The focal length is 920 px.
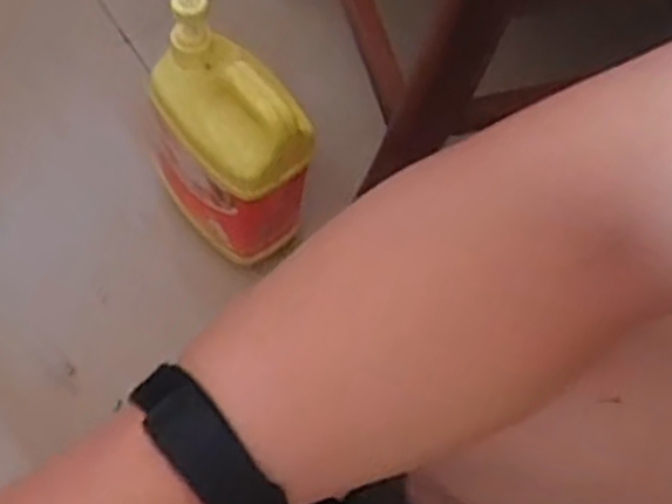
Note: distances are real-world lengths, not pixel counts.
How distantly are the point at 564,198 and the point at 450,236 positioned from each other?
3.8 cm

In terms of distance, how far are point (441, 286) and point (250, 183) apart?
420 mm

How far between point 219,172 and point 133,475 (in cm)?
45.7

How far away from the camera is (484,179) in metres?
0.320

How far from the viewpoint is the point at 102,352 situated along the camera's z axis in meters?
0.835

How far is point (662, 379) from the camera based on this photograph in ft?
1.291

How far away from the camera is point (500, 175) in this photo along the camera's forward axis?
1.043 ft

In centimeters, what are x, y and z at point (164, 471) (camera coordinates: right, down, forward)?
(-5.5, 7.0, 29.2)

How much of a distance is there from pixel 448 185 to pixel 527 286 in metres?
0.043

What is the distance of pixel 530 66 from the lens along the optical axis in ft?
2.335

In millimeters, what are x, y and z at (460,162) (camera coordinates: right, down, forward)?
(42, -31, 330)

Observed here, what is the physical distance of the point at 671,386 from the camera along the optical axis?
1.302 ft

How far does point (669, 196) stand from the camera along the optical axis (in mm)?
283

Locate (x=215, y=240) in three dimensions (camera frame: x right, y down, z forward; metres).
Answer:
(-0.113, -0.010, 0.847)

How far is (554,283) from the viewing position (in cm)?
30.8

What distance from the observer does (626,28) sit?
674mm

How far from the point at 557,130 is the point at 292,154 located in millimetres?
412
